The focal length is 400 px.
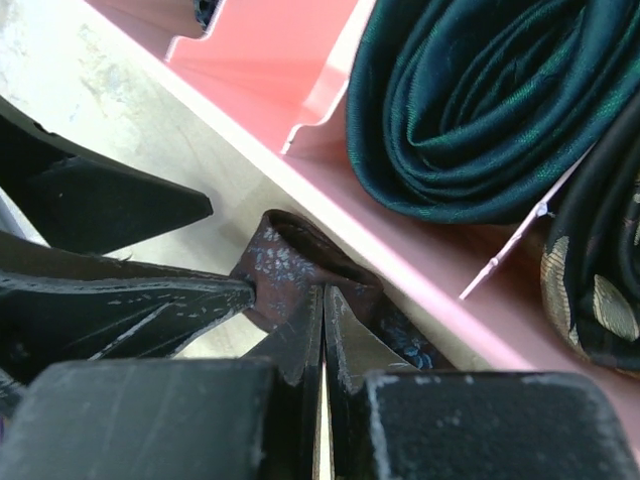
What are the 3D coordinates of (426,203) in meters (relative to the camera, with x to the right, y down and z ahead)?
(0.027, -0.009, 0.098)

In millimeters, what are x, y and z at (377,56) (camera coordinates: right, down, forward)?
(14, -45, 98)

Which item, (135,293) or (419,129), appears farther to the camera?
(135,293)

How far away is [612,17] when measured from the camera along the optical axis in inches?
2.94

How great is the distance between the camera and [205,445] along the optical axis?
0.029 meters

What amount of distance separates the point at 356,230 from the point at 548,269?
1.68 inches

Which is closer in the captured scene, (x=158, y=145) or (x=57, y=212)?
(x=57, y=212)

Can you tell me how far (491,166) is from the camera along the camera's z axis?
89 mm

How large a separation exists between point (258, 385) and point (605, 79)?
0.285 feet

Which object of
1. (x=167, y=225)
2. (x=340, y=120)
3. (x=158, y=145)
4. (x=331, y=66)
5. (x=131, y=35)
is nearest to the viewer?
(x=340, y=120)

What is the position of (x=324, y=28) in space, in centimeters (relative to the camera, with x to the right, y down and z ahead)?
(0.2, -9.1, 17.2)

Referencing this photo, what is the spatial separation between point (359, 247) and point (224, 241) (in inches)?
6.06

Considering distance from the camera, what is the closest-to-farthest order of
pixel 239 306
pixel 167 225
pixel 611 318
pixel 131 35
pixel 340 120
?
pixel 611 318 → pixel 340 120 → pixel 131 35 → pixel 239 306 → pixel 167 225

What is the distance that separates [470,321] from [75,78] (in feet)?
1.142

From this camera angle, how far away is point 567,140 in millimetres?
80

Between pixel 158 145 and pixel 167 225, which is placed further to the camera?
pixel 158 145

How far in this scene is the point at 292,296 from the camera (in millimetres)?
157

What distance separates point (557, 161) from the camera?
8.0cm

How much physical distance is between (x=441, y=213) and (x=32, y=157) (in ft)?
0.545

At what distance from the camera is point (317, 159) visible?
4.69 inches

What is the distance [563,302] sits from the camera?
0.084m

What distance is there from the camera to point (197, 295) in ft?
0.486
